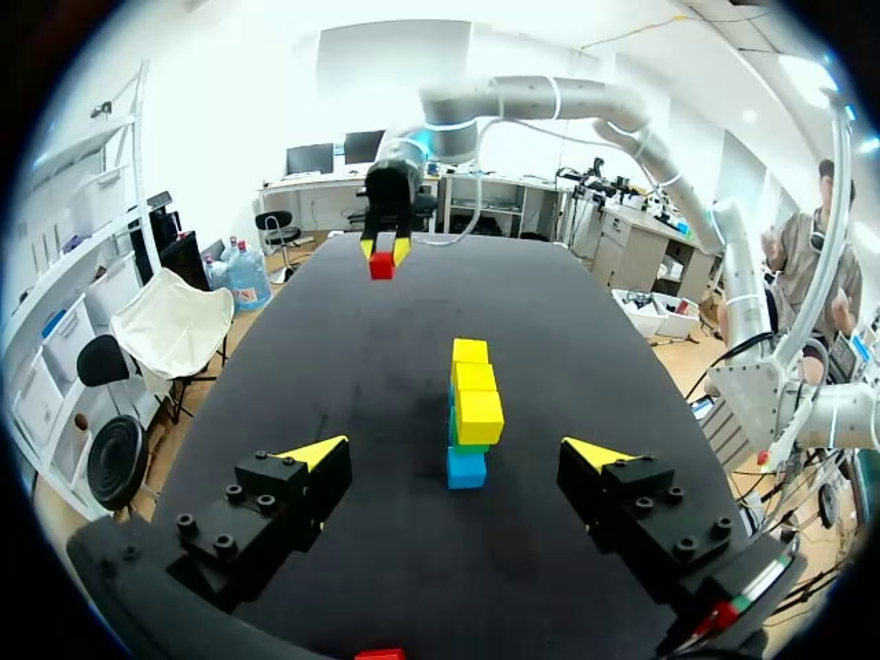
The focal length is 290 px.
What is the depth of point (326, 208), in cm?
295.4
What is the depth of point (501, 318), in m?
0.464
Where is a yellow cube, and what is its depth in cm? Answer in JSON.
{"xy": [477, 409], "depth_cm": 20.5}
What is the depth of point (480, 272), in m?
0.594
